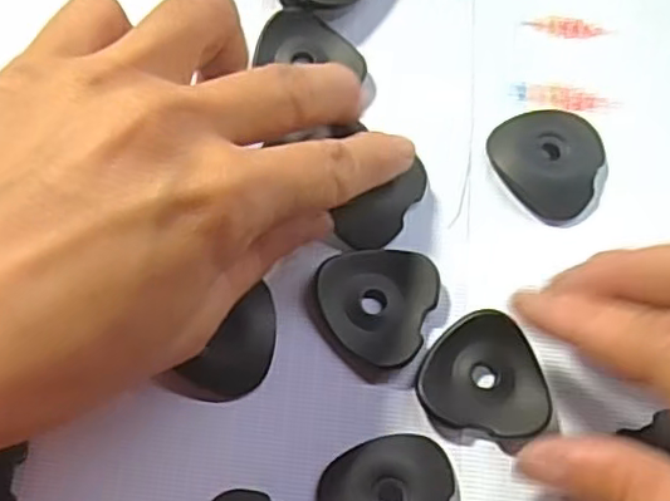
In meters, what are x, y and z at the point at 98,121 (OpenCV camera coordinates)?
(-0.048, -0.026, 0.152)

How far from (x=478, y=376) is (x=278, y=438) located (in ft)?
0.193

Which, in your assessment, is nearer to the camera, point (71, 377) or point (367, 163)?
point (71, 377)

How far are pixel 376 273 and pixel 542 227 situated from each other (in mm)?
54

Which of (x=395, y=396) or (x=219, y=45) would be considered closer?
(x=219, y=45)

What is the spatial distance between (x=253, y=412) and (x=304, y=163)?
2.80 inches

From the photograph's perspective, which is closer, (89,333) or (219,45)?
(89,333)

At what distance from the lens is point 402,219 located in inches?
9.06

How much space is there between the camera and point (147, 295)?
149 millimetres

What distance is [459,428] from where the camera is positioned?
20.8 cm

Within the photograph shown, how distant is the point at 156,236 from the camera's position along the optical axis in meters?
0.149

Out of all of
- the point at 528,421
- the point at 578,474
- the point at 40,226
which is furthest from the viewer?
the point at 528,421

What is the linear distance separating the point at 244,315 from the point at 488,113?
104mm

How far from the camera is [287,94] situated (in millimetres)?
184

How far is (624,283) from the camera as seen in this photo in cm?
18.8

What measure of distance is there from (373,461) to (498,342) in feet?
0.166

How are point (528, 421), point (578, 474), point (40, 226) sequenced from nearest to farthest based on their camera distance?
point (40, 226), point (578, 474), point (528, 421)

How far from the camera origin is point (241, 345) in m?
0.206

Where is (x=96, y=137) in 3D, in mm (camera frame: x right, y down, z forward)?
(-48, -23, 149)

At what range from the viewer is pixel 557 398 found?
0.719 ft

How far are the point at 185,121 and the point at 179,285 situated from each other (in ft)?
0.112

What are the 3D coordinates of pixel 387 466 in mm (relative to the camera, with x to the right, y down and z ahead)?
(14, 57, 199)

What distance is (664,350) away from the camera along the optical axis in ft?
0.550
